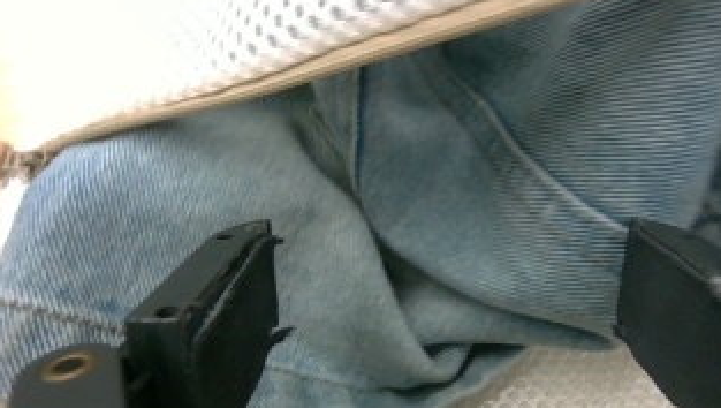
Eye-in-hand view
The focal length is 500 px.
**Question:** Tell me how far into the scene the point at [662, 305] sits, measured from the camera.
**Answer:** 0.076 m.

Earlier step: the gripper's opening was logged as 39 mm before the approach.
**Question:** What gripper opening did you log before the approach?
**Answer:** 39 mm

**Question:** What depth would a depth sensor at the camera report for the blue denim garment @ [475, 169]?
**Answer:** 0.102 m.

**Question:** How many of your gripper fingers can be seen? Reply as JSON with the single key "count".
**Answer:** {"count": 2}

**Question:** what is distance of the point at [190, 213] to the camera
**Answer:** 0.105 m.

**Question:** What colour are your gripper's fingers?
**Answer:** Black

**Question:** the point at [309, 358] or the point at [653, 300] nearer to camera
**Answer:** The point at [653, 300].

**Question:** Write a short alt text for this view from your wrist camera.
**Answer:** Gripper above crumpled denim by mesh fabric

